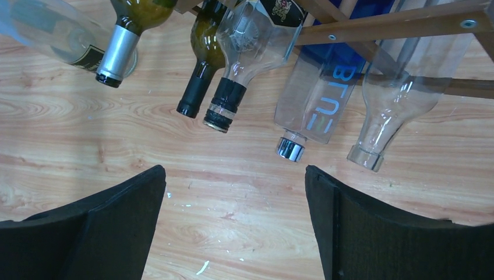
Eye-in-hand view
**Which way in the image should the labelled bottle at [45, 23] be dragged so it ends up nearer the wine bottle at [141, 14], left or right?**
Right

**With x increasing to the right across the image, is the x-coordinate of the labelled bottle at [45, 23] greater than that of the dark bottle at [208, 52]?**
No

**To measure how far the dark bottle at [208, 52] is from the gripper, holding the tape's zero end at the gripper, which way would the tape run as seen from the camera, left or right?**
Left

